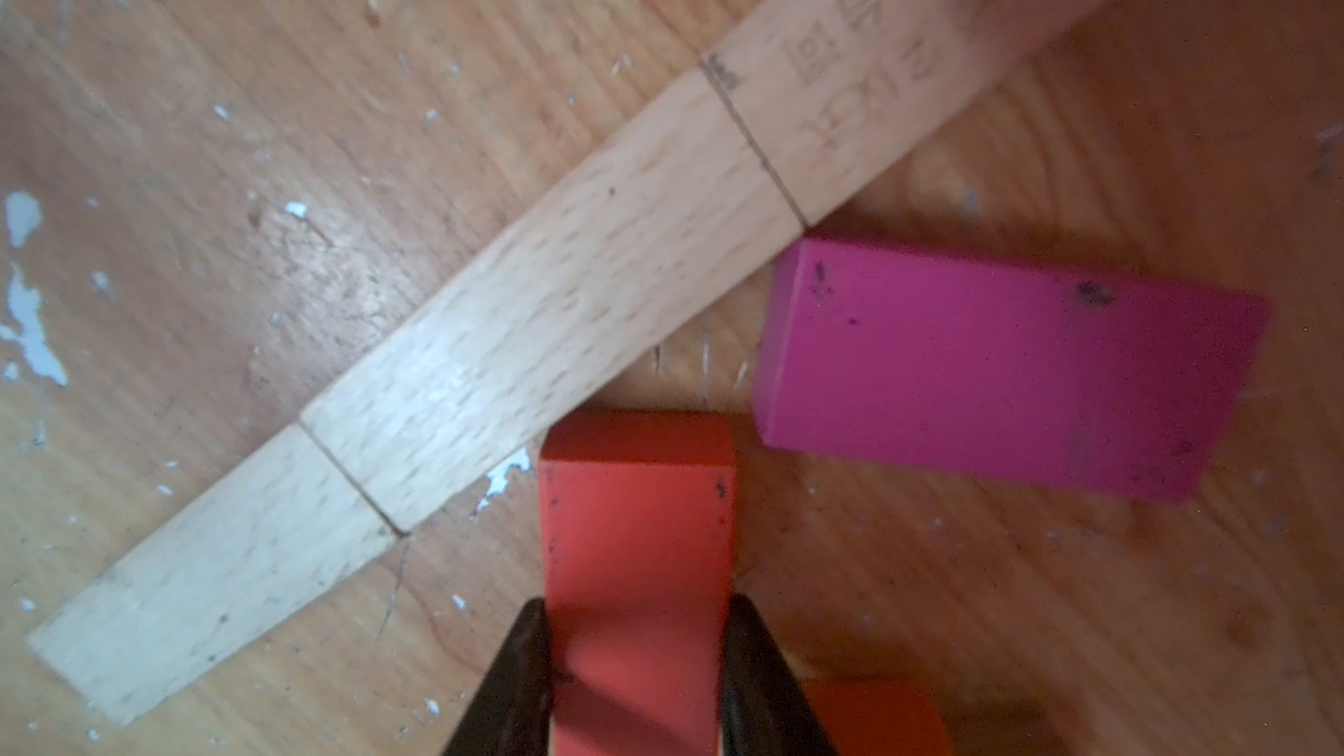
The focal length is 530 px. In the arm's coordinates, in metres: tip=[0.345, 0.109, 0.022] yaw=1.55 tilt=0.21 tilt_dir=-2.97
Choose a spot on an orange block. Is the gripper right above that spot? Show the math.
Orange block: at (635, 473)
Spot straight below the gripper: (643, 629)
Error right in the image: about -0.001 m
Error up in the image: about 0.034 m
Image right, in the arm's axes = (cos(yaw), sin(yaw)) = (cos(1.55), sin(1.55)) = (0.021, 1.000)
Image up, in the arm's axes = (-sin(yaw), cos(yaw)) = (-1.000, 0.021)
Move = error right * image right + error up * image up = -0.001 * (0.021, 1.000) + 0.034 * (-1.000, 0.021) = (-0.034, 0.000) m
Target = tip + move = (0.345, 0.109) + (-0.034, 0.000) = (0.311, 0.109) m
Length of the move = sqrt((-0.034)^2 + 0.000^2) = 0.034 m
Lined up (within 0.02 m)? 0.034 >= 0.02, so no
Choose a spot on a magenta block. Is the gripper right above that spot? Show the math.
Magenta block: at (1063, 378)
Spot straight below the gripper: (643, 629)
Error right in the image: about 0.057 m
Error up in the image: about 0.048 m
Image right, in the arm's axes = (cos(yaw), sin(yaw)) = (cos(1.55), sin(1.55)) = (0.021, 1.000)
Image up, in the arm's axes = (-sin(yaw), cos(yaw)) = (-1.000, 0.021)
Move = error right * image right + error up * image up = 0.057 * (0.021, 1.000) + 0.048 * (-1.000, 0.021) = (-0.047, 0.058) m
Target = tip + move = (0.345, 0.109) + (-0.047, 0.058) = (0.298, 0.167) m
Length of the move = sqrt((-0.047)^2 + 0.058^2) = 0.075 m
Lined up (within 0.02 m)? 0.075 >= 0.02, so no
